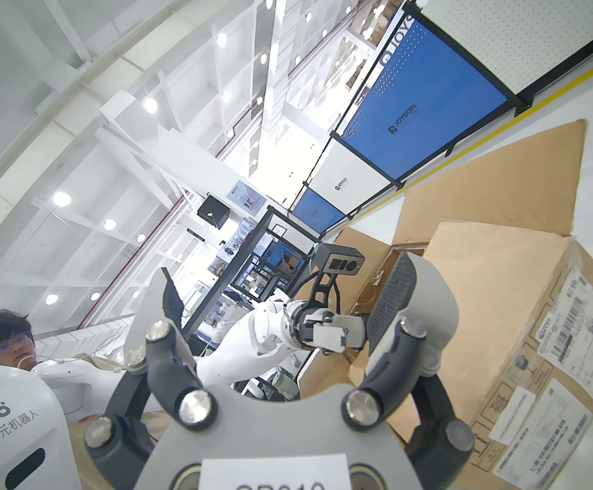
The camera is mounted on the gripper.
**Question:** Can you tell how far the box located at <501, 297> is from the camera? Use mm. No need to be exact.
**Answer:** 198 mm

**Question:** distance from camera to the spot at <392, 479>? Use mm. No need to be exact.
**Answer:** 46 mm

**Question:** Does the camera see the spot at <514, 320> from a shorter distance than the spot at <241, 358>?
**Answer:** yes

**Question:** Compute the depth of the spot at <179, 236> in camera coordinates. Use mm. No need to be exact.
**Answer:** 5734 mm

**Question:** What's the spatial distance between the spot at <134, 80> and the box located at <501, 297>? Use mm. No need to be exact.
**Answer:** 3772 mm

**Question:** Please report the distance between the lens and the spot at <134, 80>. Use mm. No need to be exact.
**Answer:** 2602 mm

